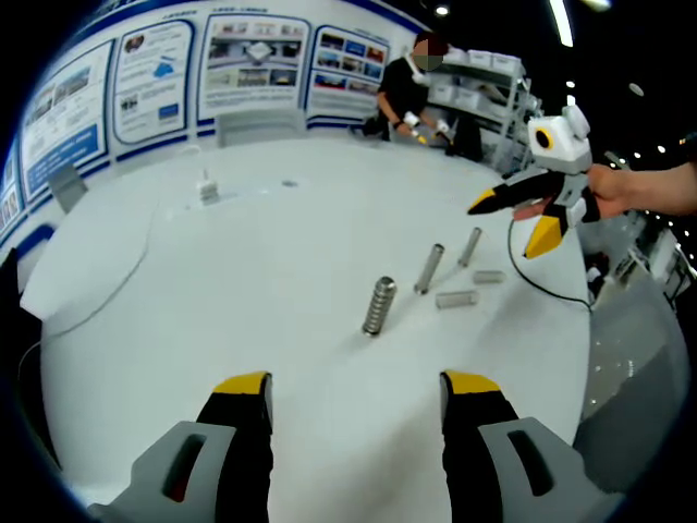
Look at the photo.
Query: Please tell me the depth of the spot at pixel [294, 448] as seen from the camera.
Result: 108 millimeters.
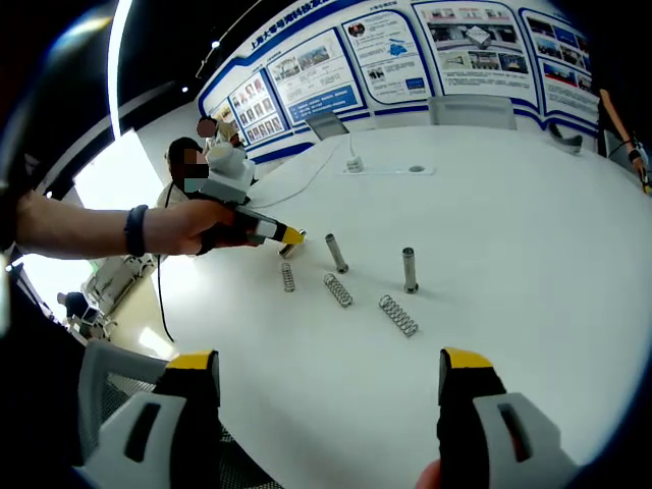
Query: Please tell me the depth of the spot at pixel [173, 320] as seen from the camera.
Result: 326 millimeters.
